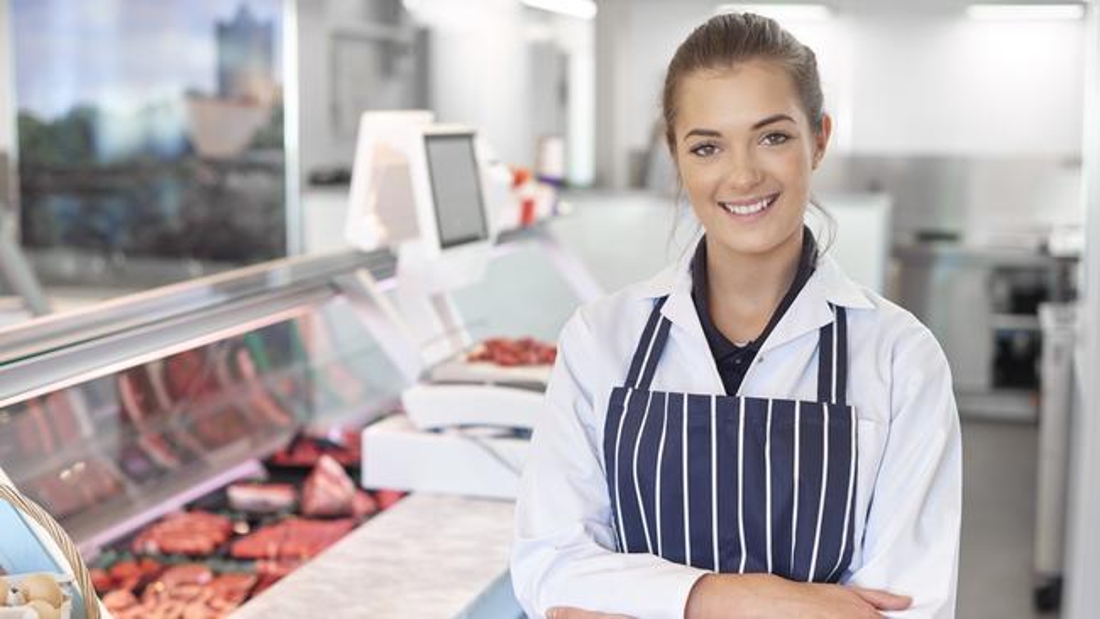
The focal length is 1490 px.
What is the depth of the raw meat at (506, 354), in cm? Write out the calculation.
Edges: (468, 353), (556, 352)
Physical span ≈ 20.0 cm
Apparent span = √((556 - 468)² + (353 - 352)²) = 88 px
Depth = focal length · physical span / apparent span = 1490 · 20.0 / 88 = 338.6 cm
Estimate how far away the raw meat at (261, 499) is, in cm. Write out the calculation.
Edges: (226, 497), (298, 497)
Physical span ≈ 14.9 cm
Apparent span = 298 - 226 = 72 px
Depth = focal length · physical span / apparent span = 1490 · 14.9 / 72 = 308.3 cm
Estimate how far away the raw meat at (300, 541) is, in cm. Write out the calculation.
Edges: (230, 553), (356, 523)
Physical span ≈ 25.1 cm
Apparent span = √((356 - 230)² + (553 - 523)²) = 130 px
Depth = focal length · physical span / apparent span = 1490 · 25.1 / 130 = 287.7 cm
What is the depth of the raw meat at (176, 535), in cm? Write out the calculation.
Edges: (140, 532), (232, 535)
Physical span ≈ 17.8 cm
Apparent span = √((232 - 140)² + (535 - 532)²) = 92 px
Depth = focal length · physical span / apparent span = 1490 · 17.8 / 92 = 288.3 cm
